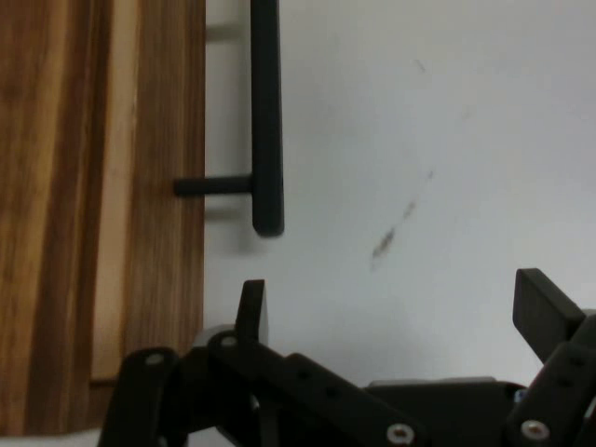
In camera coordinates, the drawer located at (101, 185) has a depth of 9 inches.
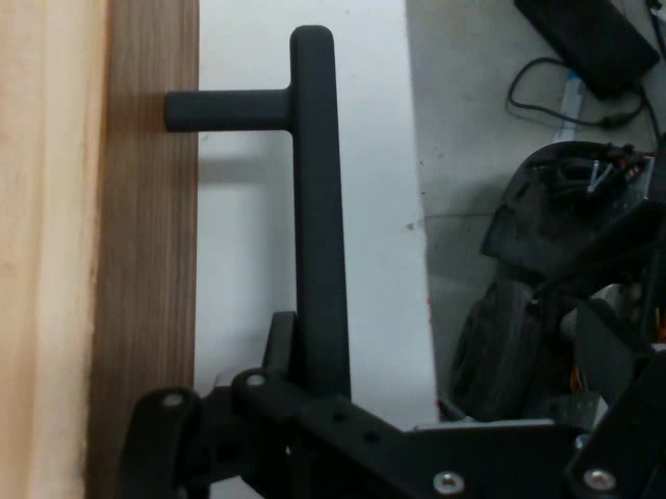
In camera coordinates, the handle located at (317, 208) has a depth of 7 inches.
